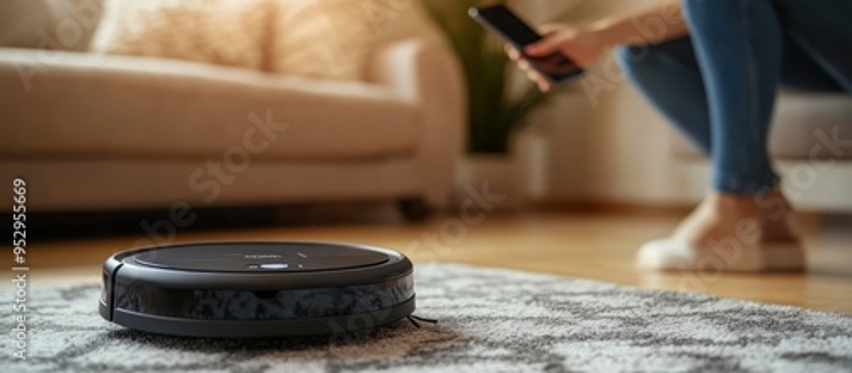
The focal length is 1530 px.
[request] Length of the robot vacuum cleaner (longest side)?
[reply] 1.0 feet
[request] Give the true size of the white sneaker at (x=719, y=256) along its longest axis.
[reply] 0.8 feet
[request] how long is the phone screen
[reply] 0.6 feet
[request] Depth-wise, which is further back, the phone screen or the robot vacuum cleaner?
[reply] The phone screen
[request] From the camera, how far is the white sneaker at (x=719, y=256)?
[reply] 7.2 feet
